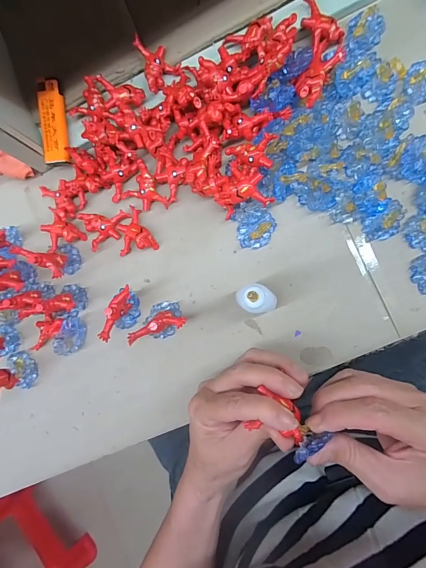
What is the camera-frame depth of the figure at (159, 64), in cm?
29.9
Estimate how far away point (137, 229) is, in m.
0.306
